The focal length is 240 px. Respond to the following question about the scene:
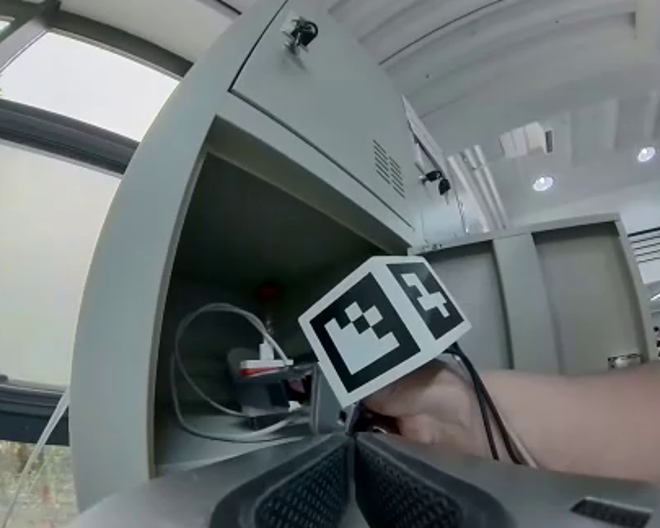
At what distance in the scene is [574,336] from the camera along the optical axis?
17.4 centimetres

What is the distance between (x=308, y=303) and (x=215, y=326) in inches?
7.83

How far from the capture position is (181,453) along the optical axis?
4.78 inches

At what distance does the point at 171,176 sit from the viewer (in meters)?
0.11

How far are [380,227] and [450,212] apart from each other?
13.40 inches

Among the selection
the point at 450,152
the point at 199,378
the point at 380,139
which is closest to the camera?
the point at 380,139

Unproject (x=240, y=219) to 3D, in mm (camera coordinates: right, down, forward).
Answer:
(-92, -48, 252)

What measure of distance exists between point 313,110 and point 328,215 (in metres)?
0.10

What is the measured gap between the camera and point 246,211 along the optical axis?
9.27 inches

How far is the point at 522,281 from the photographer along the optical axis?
8.40 inches

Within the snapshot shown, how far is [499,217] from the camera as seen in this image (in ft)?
18.75

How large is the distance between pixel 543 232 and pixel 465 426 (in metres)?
0.23

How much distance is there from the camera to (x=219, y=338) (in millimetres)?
452

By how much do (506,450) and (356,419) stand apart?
9.9 centimetres

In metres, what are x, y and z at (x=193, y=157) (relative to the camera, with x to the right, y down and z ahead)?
(-0.074, -0.060, 0.125)

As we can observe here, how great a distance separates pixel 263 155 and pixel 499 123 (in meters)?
1.82

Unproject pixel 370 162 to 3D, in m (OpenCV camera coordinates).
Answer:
(0.046, -0.119, 0.282)

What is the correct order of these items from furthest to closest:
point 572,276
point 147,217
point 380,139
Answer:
point 380,139 → point 572,276 → point 147,217

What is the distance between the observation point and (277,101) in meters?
0.19

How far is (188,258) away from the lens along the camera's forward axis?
372mm

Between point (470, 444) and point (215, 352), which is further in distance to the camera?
point (215, 352)

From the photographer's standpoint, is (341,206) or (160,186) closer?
(160,186)

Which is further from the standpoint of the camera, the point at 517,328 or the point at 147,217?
the point at 517,328
